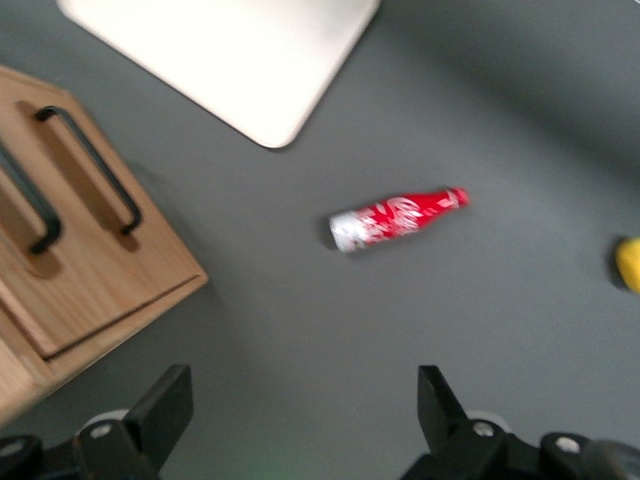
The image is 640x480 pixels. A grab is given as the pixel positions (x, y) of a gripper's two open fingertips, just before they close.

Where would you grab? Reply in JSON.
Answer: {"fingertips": [[391, 191], [405, 239]]}

